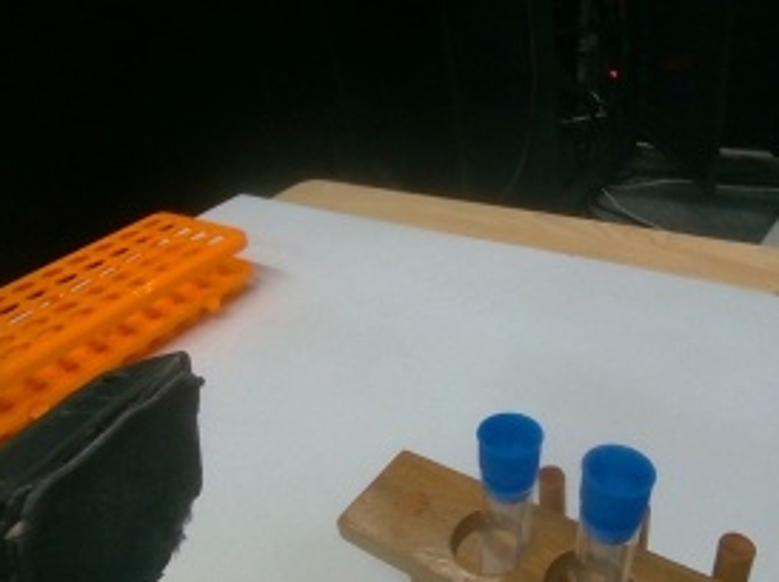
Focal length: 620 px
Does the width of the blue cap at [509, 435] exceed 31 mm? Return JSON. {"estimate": false}
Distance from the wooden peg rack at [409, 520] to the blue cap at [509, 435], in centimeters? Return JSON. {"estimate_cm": 5.0}
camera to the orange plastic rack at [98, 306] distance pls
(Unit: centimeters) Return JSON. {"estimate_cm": 40.7}
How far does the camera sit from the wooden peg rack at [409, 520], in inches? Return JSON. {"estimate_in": 7.2}
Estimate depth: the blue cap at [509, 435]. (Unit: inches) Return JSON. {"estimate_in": 6.0}
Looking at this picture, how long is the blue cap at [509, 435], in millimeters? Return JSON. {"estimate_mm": 21}
